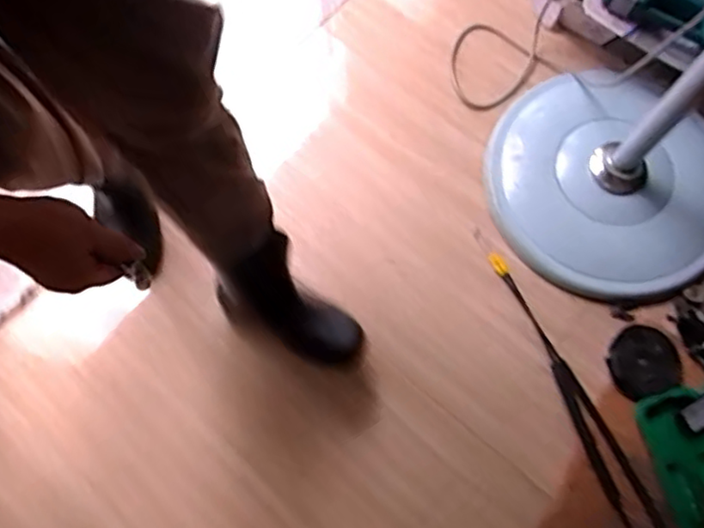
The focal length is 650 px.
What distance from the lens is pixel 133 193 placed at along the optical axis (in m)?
1.011

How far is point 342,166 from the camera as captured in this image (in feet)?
3.645

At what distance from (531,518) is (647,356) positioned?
29.2cm

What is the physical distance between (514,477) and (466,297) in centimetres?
27.0

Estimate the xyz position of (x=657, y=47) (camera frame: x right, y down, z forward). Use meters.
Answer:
(0.481, -0.342, 0.998)

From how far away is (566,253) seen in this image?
3.384 ft

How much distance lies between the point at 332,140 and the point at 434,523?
0.623 m

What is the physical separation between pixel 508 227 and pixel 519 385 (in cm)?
24.9

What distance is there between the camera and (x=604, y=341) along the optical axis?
1.013m

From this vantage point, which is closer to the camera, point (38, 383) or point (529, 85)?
point (38, 383)

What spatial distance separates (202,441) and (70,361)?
0.806 feet

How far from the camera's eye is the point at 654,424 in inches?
37.58

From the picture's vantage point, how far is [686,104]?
1063 millimetres

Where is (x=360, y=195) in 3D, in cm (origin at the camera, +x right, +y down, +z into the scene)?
(1.5, -11.8, 109.9)

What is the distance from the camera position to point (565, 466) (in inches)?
37.83

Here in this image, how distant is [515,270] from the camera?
104.5cm

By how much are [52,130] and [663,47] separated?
88.3cm

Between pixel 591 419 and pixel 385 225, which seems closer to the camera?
pixel 591 419

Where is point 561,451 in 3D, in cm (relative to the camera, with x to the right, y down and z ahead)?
(30.5, 26.8, 96.9)

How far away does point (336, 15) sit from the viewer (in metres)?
1.213
